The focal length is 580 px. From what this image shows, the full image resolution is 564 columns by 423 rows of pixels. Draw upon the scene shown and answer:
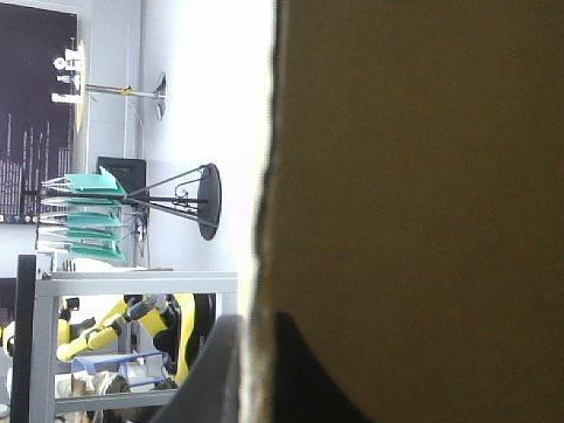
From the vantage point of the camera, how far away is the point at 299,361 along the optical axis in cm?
9.5

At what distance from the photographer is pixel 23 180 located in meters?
5.78

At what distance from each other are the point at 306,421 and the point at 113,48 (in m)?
6.70

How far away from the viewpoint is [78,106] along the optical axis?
237.46 inches

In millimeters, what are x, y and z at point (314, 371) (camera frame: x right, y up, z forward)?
(5, -25, 92)

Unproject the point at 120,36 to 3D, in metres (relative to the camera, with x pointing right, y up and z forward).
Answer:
(-1.778, 1.930, 6.292)

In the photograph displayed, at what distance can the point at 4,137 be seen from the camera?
5.73 meters

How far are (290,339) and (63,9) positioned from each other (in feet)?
22.13

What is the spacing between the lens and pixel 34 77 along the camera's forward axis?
19.310ft

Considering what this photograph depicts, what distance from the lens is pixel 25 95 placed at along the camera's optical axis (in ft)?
19.15

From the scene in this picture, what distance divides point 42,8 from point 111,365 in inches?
148.39

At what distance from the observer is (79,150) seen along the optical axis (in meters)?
6.02

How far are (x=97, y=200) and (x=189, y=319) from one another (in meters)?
1.19

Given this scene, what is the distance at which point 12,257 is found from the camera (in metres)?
5.64

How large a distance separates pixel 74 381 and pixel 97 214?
149.6cm

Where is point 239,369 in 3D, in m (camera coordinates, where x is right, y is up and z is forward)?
(-0.007, -0.026, 0.094)

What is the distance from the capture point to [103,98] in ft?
20.20

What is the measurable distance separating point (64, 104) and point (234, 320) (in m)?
6.40
